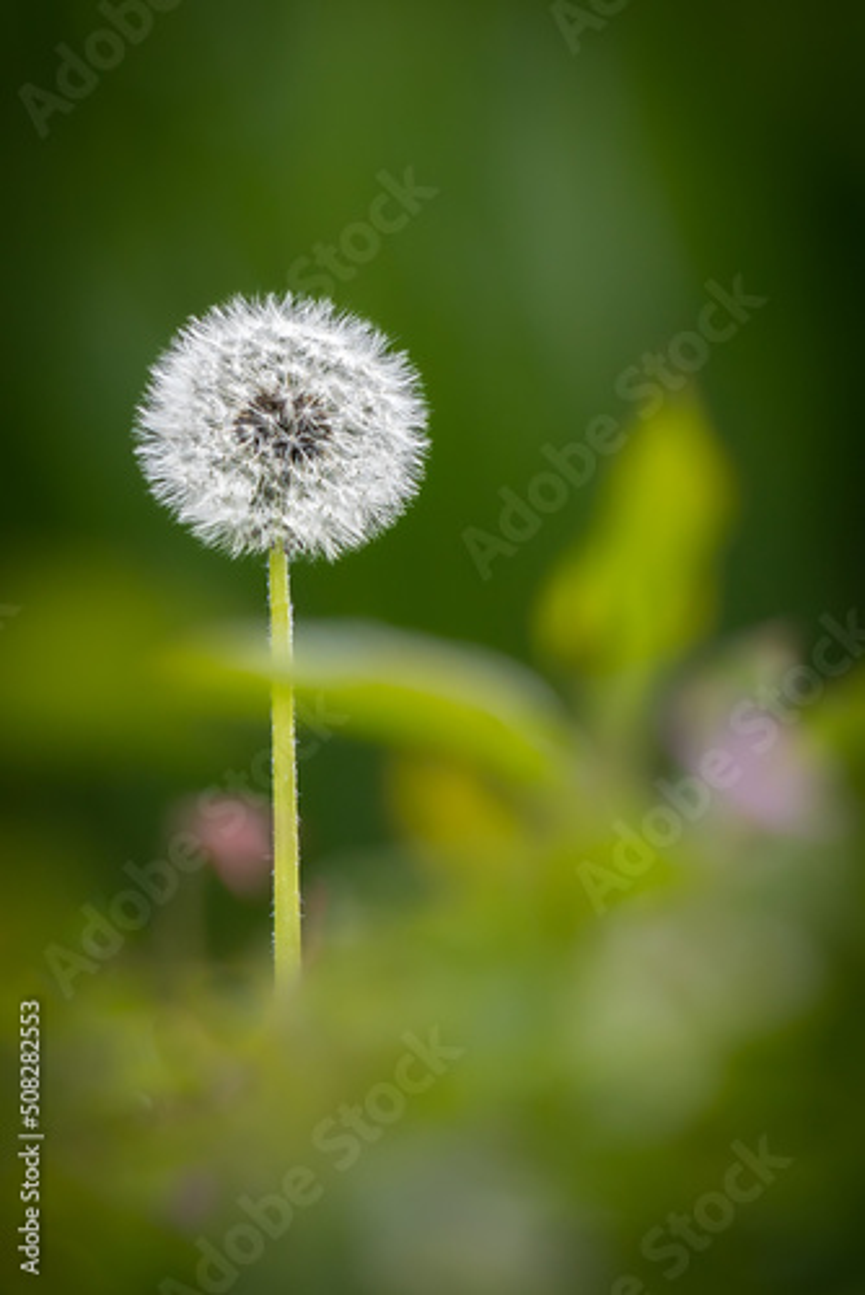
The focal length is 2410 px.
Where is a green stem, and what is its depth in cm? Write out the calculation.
Pixel: (286, 778)
Endpoints: (280, 550), (286, 985)
Size in the image = sqrt((286 - 280)^2 + (985 - 550)^2) = 435 px
Actual size: about 6.0 cm
Distance from the camera = focal length * actual size / size in the image = 2410 * 6.0 / 435 = 33.2 cm
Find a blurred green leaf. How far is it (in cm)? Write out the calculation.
Pixel: (400, 695)
Endpoints: (177, 653), (571, 731)
Size in the image = sqrt((571 - 177)^2 + (731 - 653)^2) = 402 px
Actual size: about 5.6 cm
Distance from the camera = focal length * actual size / size in the image = 2410 * 5.6 / 402 = 33.6 cm
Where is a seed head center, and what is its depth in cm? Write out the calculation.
Pixel: (283, 426)
Endpoints: (234, 423), (330, 431)
Size in the image = sqrt((330 - 234)^2 + (431 - 423)^2) = 96 px
Actual size: about 1.6 cm
Distance from the camera = focal length * actual size / size in the image = 2410 * 1.6 / 96 = 40.2 cm
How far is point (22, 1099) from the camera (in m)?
0.29
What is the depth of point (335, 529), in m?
0.38
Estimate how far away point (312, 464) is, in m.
0.39
